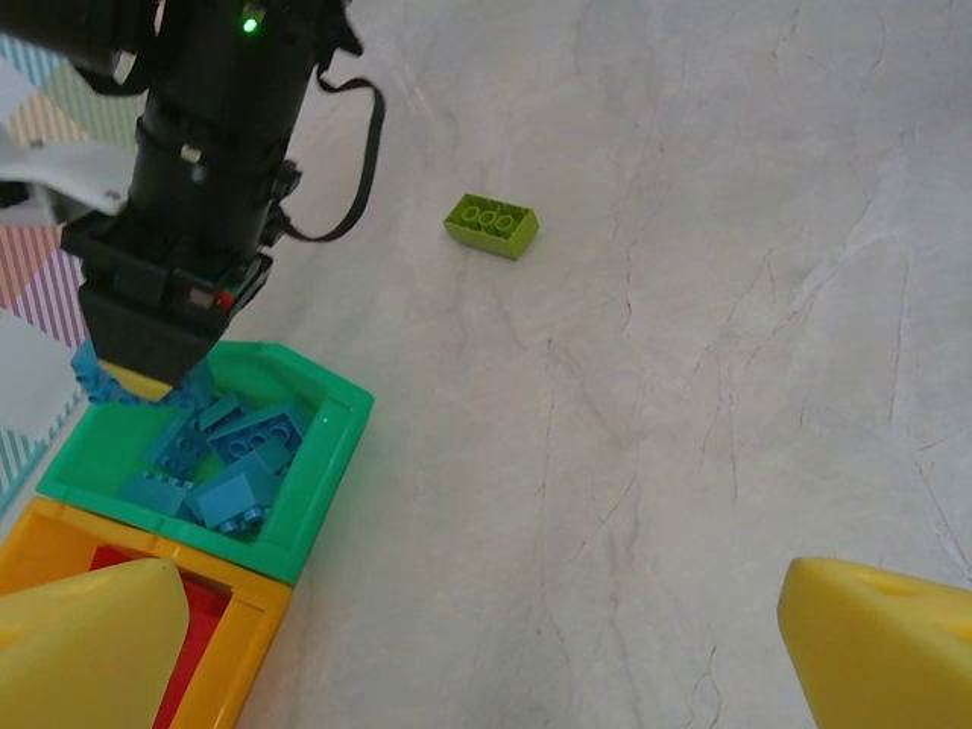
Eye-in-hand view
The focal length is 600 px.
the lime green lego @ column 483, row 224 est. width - 3.8 centimeters
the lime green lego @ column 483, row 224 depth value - 42.9 centimeters
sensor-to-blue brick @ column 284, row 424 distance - 39.1 centimeters
